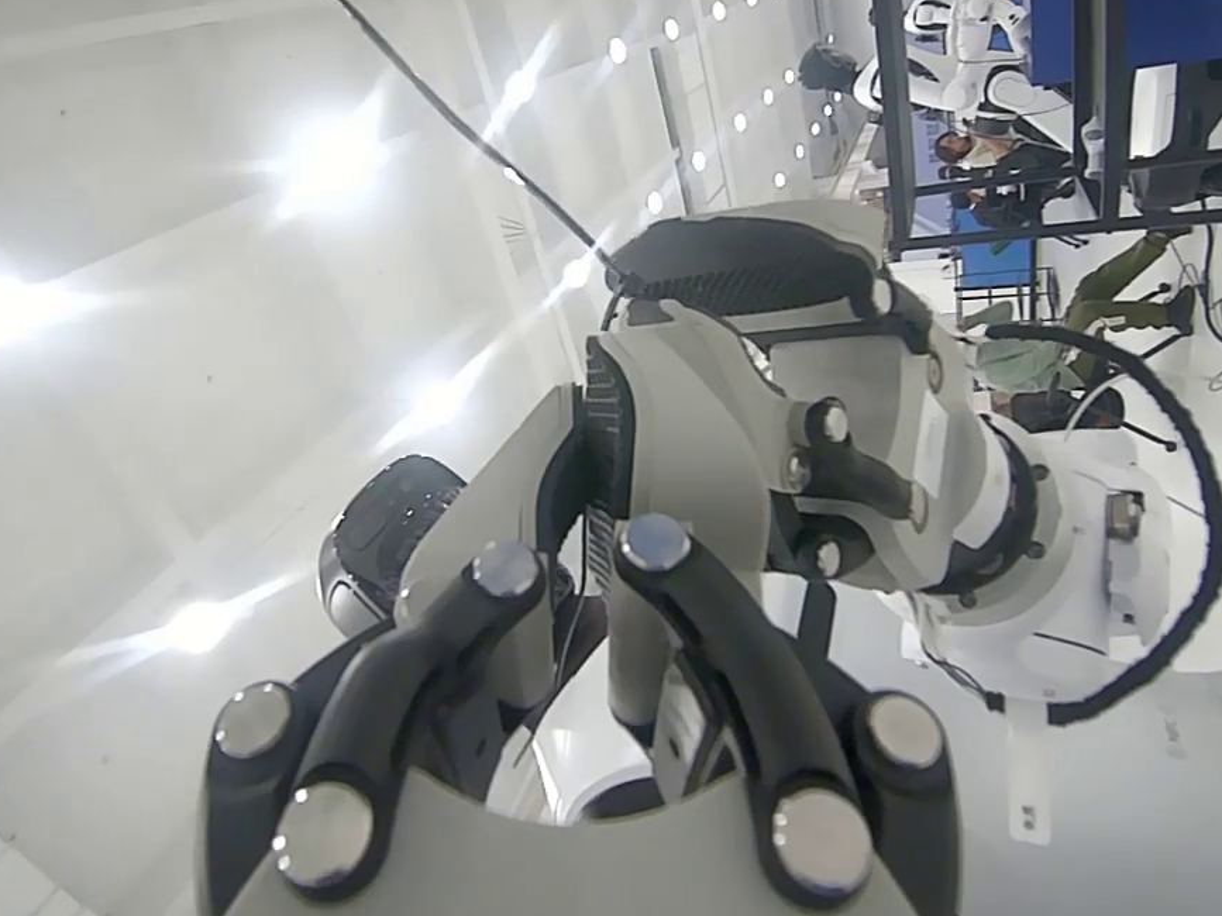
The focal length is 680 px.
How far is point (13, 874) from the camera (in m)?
3.544
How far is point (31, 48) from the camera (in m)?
3.750
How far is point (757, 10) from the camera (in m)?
8.834
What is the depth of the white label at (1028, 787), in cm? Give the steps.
Physical size ≈ 8.2 cm
Edge pixels: (1026, 700), (1030, 842)
Size in the image = sqrt((1030 - 1026)^2 + (842 - 700)^2) = 142 px
Depth = focal length * physical size / size in the image = 680 * 8.2 / 142 = 39.3 cm
